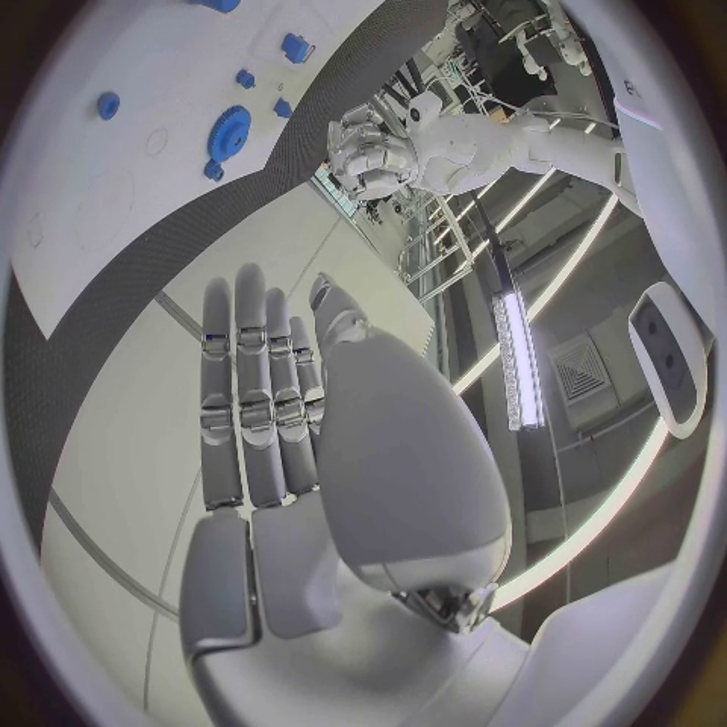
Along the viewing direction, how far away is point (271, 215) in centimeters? 106.4 cm
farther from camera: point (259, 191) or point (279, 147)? Point (259, 191)
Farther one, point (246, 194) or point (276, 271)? Point (276, 271)
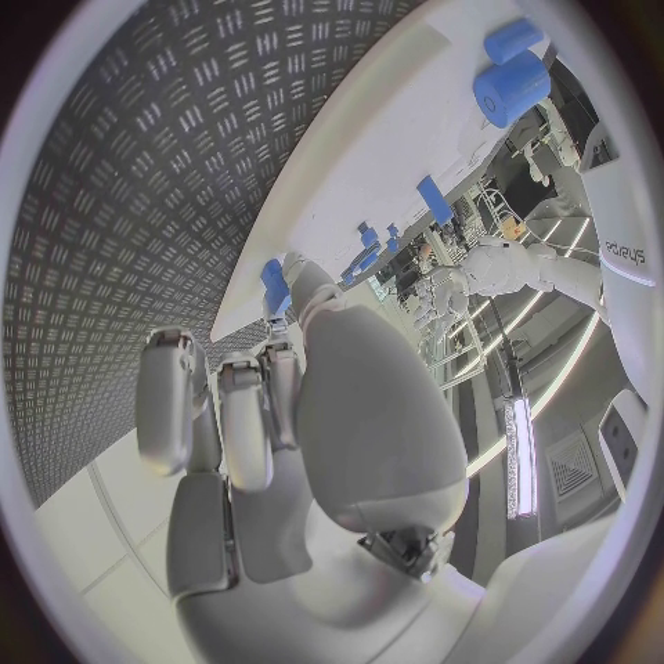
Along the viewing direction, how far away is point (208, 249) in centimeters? 8.0 cm
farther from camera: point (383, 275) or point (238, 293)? Point (383, 275)
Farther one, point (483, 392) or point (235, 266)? Point (483, 392)
